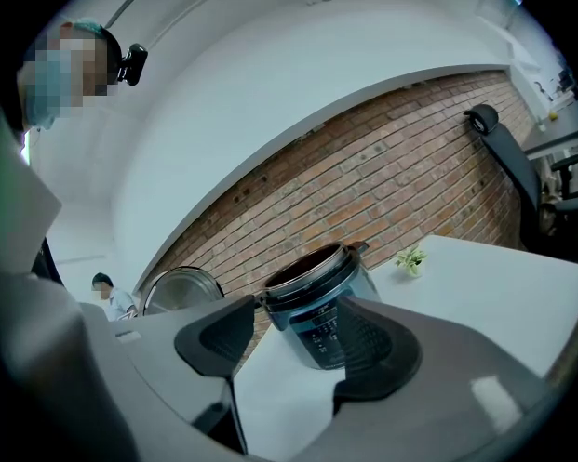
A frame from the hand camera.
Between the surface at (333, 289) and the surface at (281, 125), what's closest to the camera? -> surface at (333, 289)
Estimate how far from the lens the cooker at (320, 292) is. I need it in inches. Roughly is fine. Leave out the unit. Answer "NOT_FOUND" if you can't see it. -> 8
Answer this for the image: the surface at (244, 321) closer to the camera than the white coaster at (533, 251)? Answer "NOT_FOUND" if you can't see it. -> NOT_FOUND
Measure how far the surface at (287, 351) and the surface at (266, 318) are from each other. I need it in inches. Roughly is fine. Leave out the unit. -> 17
